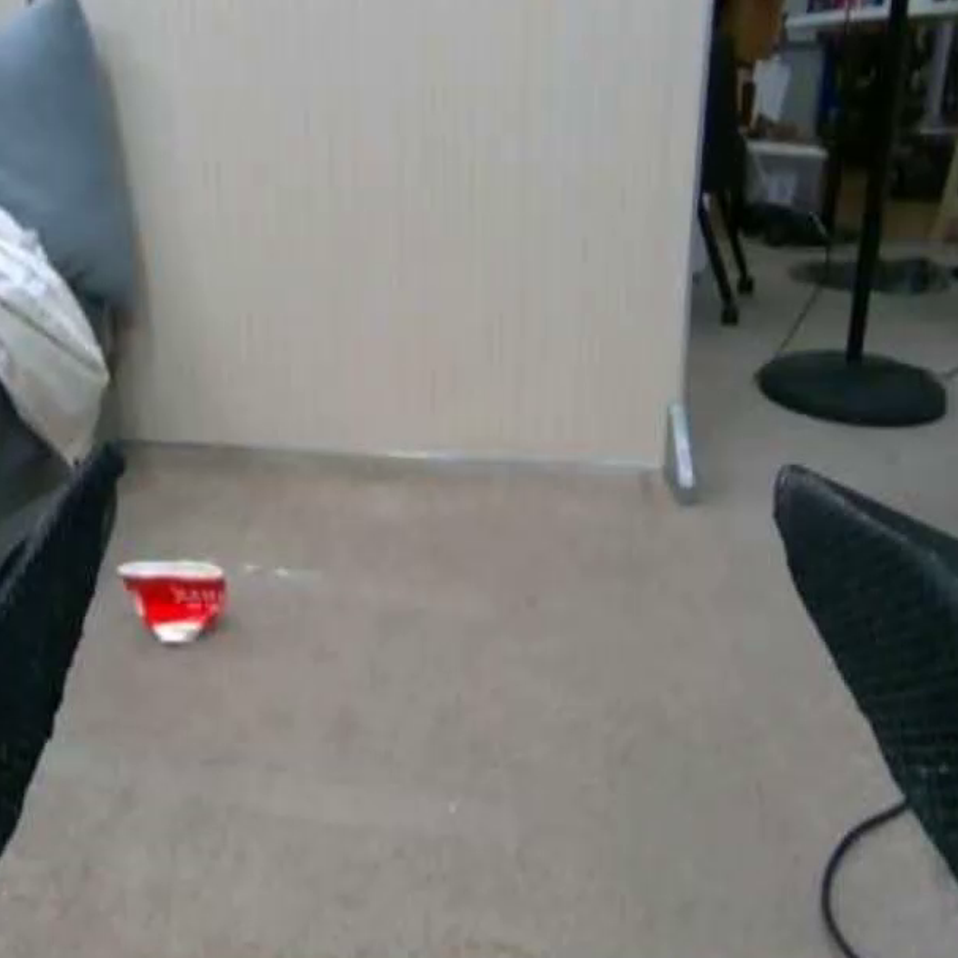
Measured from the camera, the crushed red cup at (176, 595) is 1099 mm away.
